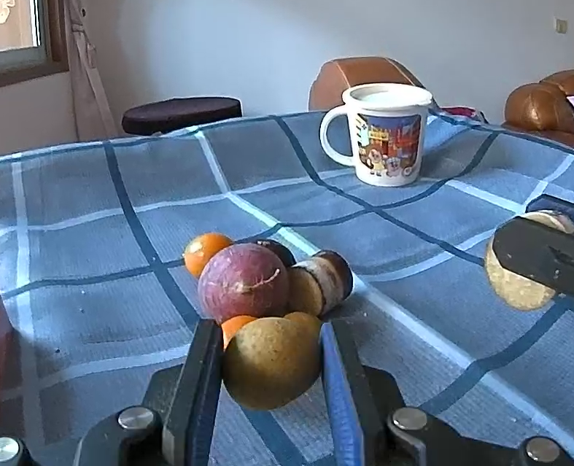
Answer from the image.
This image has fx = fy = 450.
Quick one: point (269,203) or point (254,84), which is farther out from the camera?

point (254,84)

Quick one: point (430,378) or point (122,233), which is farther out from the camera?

point (122,233)

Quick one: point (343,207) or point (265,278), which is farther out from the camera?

point (343,207)

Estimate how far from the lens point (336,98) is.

1586 mm

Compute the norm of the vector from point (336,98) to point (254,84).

1077 mm

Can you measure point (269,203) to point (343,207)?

71 mm

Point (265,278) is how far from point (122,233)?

195 mm

